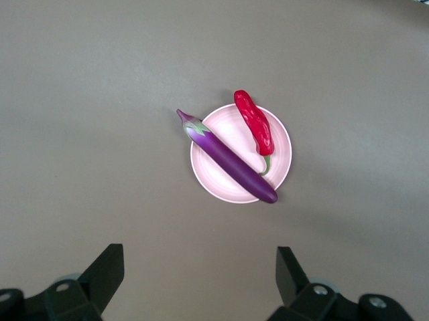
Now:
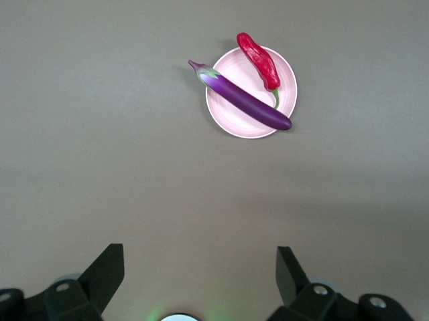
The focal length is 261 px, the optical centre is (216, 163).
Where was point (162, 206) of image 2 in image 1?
[125, 250]
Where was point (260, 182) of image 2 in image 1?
[234, 247]
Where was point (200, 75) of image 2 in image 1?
[187, 128]
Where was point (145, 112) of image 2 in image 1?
[124, 149]
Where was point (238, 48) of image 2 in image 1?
[234, 104]
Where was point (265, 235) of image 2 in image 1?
[229, 302]
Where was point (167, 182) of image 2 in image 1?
[134, 227]
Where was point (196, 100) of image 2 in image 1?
[181, 148]
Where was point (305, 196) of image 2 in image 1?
hidden
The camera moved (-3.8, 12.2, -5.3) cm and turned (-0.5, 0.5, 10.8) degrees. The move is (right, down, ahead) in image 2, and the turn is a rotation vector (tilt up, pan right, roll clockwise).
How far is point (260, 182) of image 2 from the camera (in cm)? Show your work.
In image 1: (234, 247)
Lens distortion: small
With the camera's turn undone = (234, 247) rotated by (0.5, -0.5, -10.8) degrees = (247, 240)
Shift in y = 240 - 182 = 58 px
Pixels from centre = 240 - 163 = 77 px
Depth = (focal length * move down - pixels from centre * move ahead) / shift = (261 * 12.2 - 77 * (-5.3)) / 58 = (3184.2 - (-408.1)) / 58 = 3592.3 / 58 = 61.9 cm
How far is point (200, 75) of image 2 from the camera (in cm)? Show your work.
In image 1: (187, 128)
Lens distortion: small
With the camera's turn undone = (187, 128) rotated by (0.5, -0.5, -10.8) degrees = (178, 132)
Shift in y = 132 - 75 = 57 px
Pixels from centre = 132 - 163 = -31 px
Depth = (focal length * move down - pixels from centre * move ahead) / shift = (261 * 12.2 - (-31) * (-5.3)) / 57 = (3184.2 - 164.3) / 57 = 3019.9 / 57 = 53.0 cm
